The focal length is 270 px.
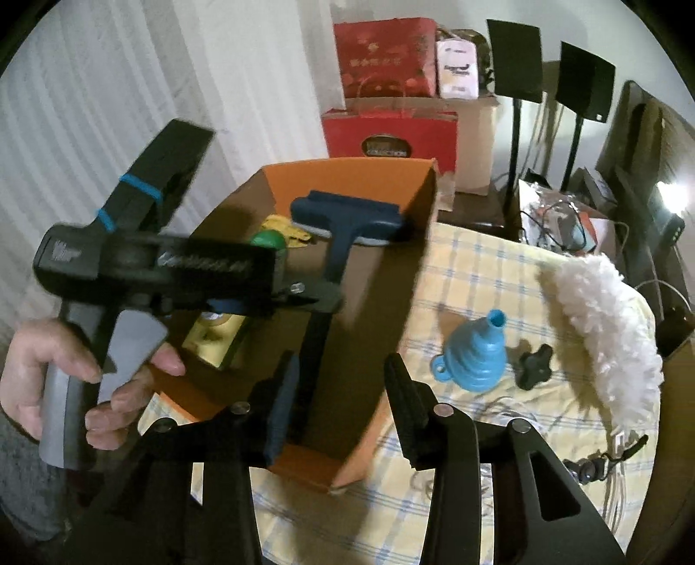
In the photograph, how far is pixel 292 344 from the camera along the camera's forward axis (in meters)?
0.258

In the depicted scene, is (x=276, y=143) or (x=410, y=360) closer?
(x=410, y=360)

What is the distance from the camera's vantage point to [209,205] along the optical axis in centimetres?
40.3

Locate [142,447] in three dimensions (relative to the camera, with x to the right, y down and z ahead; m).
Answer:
(-0.061, 0.049, 0.054)

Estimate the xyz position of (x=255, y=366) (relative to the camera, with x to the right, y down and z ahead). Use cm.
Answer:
(-8.5, 7.8, 25.0)

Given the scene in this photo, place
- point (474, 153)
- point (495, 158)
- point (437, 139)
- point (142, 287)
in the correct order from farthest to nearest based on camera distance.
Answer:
1. point (495, 158)
2. point (474, 153)
3. point (437, 139)
4. point (142, 287)

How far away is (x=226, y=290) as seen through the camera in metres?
0.098

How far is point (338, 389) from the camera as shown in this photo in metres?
0.220

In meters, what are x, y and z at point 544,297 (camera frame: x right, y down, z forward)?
(0.228, 0.011, 0.234)

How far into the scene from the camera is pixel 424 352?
0.232 meters

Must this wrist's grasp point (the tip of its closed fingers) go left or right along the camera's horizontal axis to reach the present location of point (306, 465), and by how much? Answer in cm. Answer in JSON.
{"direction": "left", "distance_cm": 2.2}

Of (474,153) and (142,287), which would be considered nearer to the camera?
(142,287)

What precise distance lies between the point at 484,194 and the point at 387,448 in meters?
0.686

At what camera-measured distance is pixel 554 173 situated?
2.363ft

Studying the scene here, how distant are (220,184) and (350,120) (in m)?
0.326

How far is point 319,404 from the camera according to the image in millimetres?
215

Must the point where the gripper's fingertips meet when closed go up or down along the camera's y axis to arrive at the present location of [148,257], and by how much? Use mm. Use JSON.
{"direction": "up", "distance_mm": 48}

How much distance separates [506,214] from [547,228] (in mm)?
126

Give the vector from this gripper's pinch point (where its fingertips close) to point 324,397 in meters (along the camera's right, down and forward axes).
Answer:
(-0.015, 0.058, 0.088)

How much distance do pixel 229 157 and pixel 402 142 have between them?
37.1 centimetres

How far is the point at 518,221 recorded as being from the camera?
19.56 inches

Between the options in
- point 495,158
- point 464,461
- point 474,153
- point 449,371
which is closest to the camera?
point 464,461

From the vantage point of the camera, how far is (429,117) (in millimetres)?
454

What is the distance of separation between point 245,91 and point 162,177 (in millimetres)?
305

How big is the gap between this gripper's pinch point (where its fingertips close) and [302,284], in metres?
0.046

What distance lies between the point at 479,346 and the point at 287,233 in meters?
0.253

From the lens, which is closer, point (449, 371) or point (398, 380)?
point (398, 380)
